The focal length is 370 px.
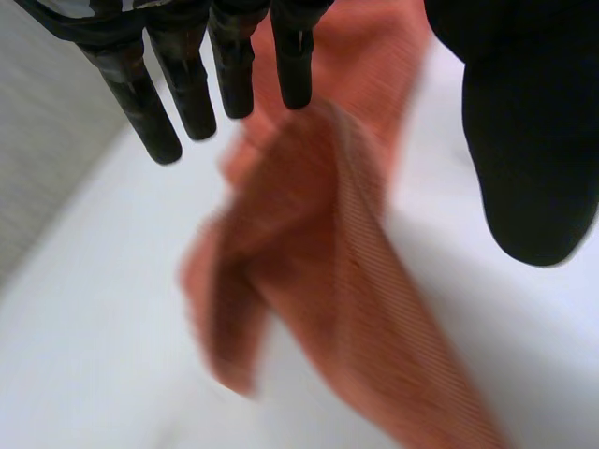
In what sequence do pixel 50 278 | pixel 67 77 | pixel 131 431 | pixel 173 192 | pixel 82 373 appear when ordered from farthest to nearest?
1. pixel 67 77
2. pixel 50 278
3. pixel 173 192
4. pixel 82 373
5. pixel 131 431

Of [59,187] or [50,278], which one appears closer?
[50,278]

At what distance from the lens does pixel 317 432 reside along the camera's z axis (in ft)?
0.661

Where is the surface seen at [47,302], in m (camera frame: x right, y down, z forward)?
(-0.331, 0.098, 0.476)

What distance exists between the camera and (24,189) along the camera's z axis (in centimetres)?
63.9

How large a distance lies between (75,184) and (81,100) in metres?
0.155

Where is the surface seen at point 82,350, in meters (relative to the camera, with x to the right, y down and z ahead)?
(-0.220, 0.124, 0.368)

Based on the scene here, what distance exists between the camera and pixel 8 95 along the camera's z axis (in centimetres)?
59.3

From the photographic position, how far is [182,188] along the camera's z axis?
0.423 meters

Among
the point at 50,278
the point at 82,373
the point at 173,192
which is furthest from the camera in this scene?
the point at 50,278

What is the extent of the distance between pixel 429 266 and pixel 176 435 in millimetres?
203

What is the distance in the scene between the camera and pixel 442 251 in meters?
0.229

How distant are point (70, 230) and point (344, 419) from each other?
540 millimetres

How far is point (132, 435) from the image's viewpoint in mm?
271

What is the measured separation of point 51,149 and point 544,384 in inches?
30.14

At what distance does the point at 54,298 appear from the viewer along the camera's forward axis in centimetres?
46.9

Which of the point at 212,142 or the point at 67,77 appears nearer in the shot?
the point at 212,142

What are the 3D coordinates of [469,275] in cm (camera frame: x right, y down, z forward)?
(9.9, 2.8, 21.4)

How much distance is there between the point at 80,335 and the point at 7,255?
39.7 centimetres

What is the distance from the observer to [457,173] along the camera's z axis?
256mm

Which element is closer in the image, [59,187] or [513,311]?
[513,311]

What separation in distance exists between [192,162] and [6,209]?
42.3 centimetres

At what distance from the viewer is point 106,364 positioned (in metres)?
0.335
